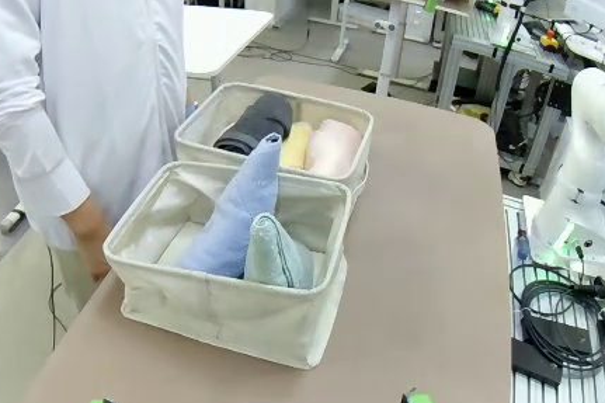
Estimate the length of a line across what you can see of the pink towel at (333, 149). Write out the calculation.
Actual span ≈ 8.3 cm
Edge pixels: (309, 142), (356, 157)
Span in the image = √((356 − 309)² + (157 − 142)²) = 49 px
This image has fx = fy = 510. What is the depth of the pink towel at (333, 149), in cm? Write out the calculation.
Depth = focal length × actual span / span in the image = 510 × 8.3 / 49 = 86.4 cm
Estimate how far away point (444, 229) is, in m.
0.822
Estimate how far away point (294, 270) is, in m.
0.587
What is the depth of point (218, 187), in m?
0.736
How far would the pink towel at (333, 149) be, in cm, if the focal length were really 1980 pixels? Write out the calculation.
Depth = focal length × actual span / span in the image = 1980 × 8.3 / 49 = 335.4 cm
